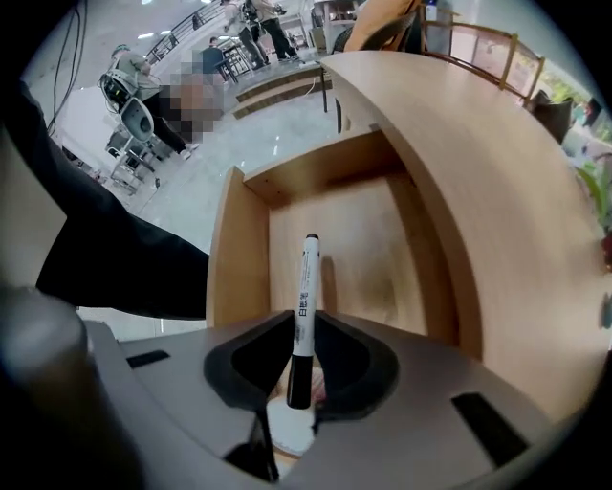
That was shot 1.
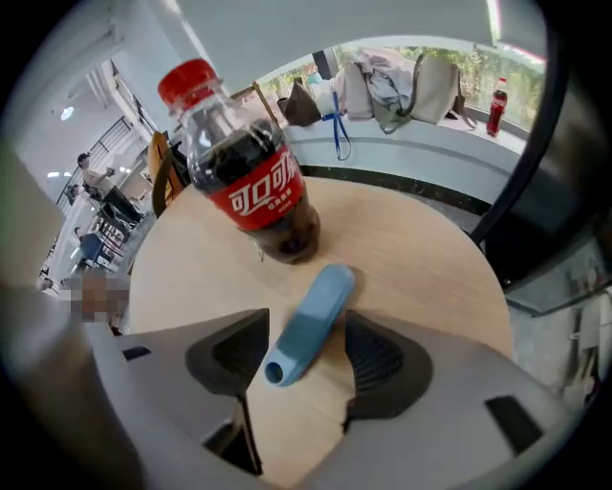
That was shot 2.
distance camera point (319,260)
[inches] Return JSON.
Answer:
{"result_in": 5.6}
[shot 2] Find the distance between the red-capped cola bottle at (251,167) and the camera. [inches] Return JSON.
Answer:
{"result_in": 2.5}
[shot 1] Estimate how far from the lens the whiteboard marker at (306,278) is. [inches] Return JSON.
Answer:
{"result_in": 4.7}
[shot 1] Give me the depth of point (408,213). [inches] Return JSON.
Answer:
{"result_in": 6.2}
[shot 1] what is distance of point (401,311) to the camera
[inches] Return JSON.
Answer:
{"result_in": 5.2}
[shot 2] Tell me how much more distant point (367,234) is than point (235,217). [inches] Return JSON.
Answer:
{"result_in": 2.2}
